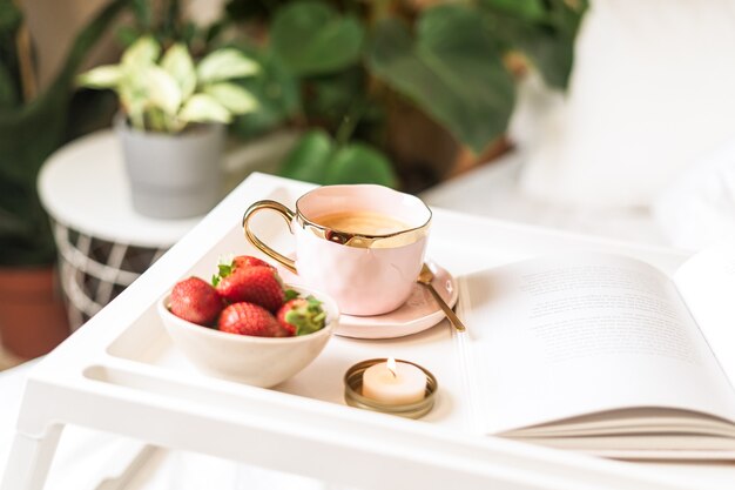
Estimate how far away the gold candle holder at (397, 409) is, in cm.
66.4
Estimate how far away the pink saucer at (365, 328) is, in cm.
77.4
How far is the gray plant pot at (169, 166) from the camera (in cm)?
145.2
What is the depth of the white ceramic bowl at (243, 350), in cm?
64.0
